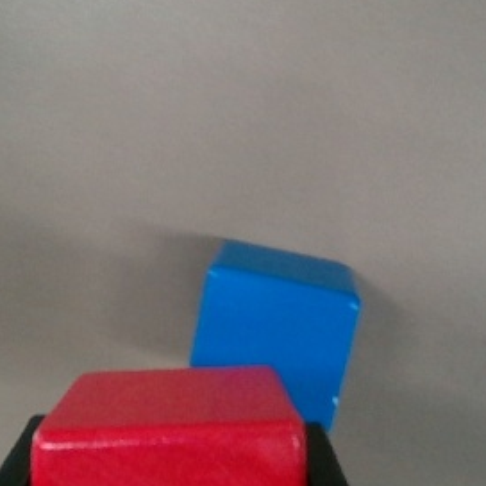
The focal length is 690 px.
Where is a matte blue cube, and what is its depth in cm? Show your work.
Position in the image: (283, 310)
Endpoints: (201, 316), (349, 349)
Size in the image = √((349 − 201)² + (349 − 316)²) = 152 px
Physical size ≈ 4.7 cm
Depth = focal length × physical size ÷ size in the image = 690 × 4.7 ÷ 152 = 21.3 cm
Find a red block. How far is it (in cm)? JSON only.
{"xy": [167, 472], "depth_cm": 12.7}
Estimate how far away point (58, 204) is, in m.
0.265
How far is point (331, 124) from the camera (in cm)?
25.2
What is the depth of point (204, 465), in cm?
12.7
